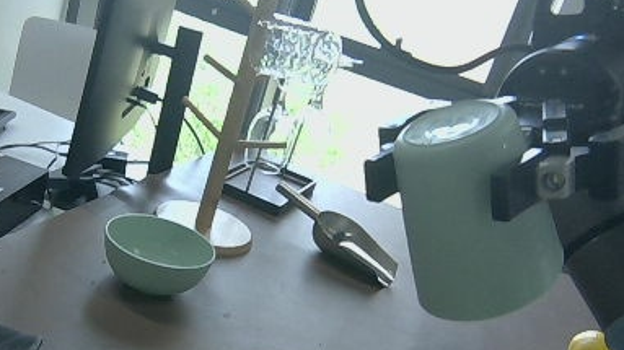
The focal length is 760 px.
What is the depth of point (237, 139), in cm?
104.2
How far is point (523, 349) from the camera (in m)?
1.23
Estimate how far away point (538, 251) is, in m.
0.40
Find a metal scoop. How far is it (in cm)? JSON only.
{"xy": [341, 238], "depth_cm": 127.5}
